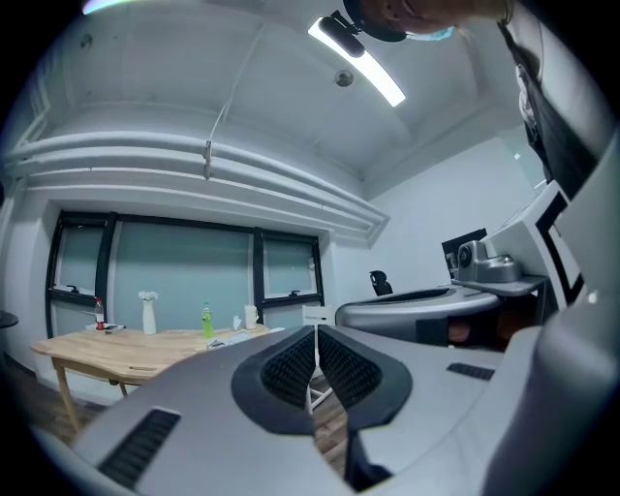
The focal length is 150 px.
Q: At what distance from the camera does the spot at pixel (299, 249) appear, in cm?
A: Close to 206cm.
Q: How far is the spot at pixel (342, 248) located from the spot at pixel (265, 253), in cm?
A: Straight line: 107cm.
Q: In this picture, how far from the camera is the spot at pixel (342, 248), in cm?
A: Depth: 209cm.
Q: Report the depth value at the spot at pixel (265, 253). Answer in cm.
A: It's about 176cm away.
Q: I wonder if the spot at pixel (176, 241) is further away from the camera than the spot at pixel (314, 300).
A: No.
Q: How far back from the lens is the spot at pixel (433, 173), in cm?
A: About 160cm from the camera.
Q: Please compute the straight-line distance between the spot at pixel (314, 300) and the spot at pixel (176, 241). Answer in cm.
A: It comes to 179cm.
